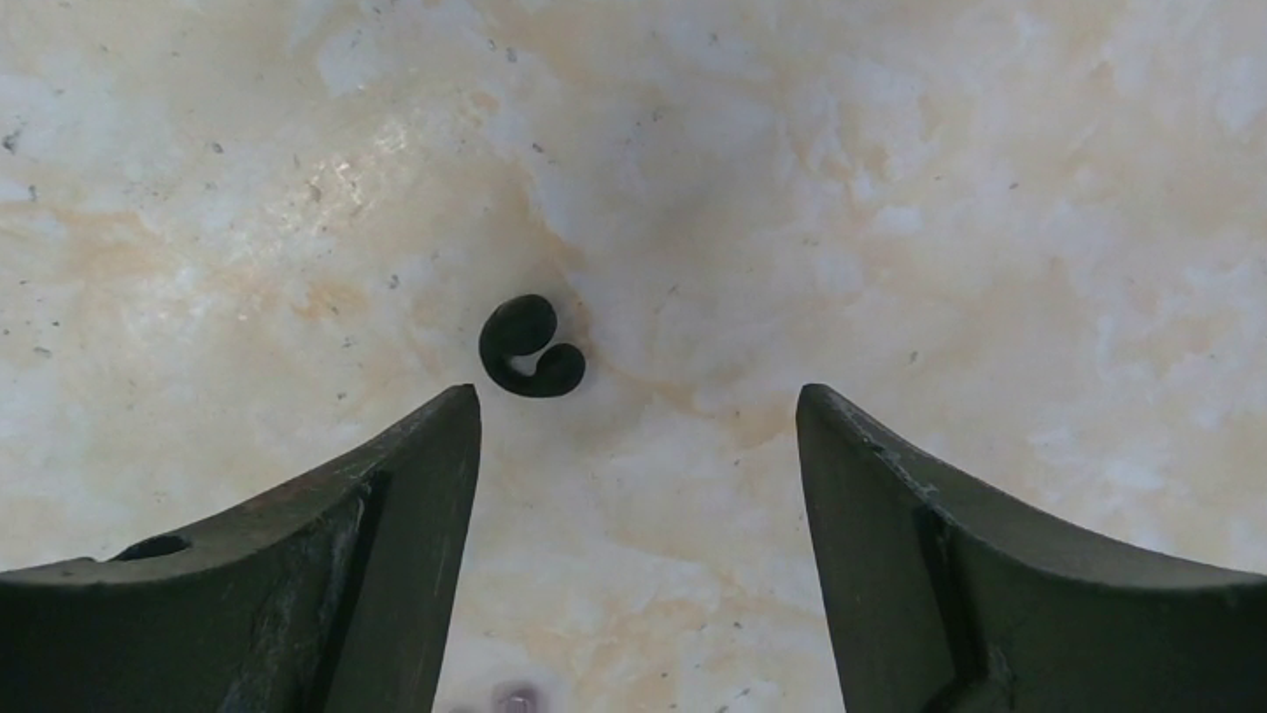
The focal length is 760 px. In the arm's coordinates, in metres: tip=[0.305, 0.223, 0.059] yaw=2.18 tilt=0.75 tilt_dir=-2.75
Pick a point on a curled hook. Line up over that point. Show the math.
Curled hook: pixel (517, 331)
Where the gripper would land: (605, 353)
Offset right in the image ≈ -0.022 m
Offset up in the image ≈ 0.007 m
Image right, in the arm's axes = (cos(yaw), sin(yaw)) = (cos(2.18), sin(2.18)) = (-0.572, 0.820)
Image up, in the arm's axes = (-sin(yaw), cos(yaw)) = (-0.820, -0.572)
Move = offset right × image right + offset up × image up = -0.022 × (-0.572, 0.820) + 0.007 × (-0.820, -0.572) = (0.007, -0.022) m
Goal = tip + move = (0.305, 0.223) + (0.007, -0.022) = (0.312, 0.201) m
Length of the move = √(0.007² + (-0.022)²) = 0.023 m
Already lined up (within 0.02 m)? 0.023 ≥ 0.02, so no
